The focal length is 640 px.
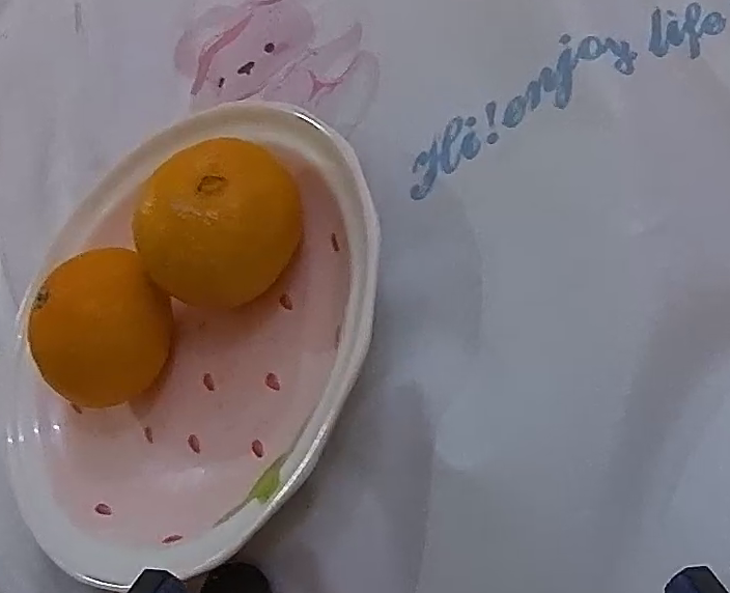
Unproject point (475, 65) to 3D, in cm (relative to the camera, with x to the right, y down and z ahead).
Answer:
(3.8, -8.5, 22.1)

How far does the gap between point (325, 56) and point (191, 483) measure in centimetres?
18.4

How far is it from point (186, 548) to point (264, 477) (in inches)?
1.46

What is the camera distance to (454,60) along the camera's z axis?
0.745ft

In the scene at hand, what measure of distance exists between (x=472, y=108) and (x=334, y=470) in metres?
0.131

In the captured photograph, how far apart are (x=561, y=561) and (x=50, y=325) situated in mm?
197

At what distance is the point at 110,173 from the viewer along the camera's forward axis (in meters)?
0.289

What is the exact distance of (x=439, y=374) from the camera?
0.187 meters

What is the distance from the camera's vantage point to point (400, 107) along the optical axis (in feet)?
0.772

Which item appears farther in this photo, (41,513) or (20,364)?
(20,364)

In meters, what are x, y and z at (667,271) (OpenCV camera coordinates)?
(0.080, -0.009, 0.159)

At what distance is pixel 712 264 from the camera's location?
15.8 cm

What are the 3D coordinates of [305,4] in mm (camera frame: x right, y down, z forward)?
(-31, -143, 289)

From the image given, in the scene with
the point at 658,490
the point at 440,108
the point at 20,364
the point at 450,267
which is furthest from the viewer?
the point at 20,364

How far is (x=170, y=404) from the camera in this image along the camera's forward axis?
0.249 metres

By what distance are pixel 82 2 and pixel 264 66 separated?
0.566 ft

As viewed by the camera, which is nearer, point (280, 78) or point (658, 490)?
point (658, 490)

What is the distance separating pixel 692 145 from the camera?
0.173m

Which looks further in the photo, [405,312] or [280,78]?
[280,78]

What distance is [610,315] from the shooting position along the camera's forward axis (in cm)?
16.1

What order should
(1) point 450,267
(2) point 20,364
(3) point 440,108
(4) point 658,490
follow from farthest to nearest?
1. (2) point 20,364
2. (3) point 440,108
3. (1) point 450,267
4. (4) point 658,490

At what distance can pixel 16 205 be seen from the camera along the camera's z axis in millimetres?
348

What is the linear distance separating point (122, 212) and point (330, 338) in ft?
0.459
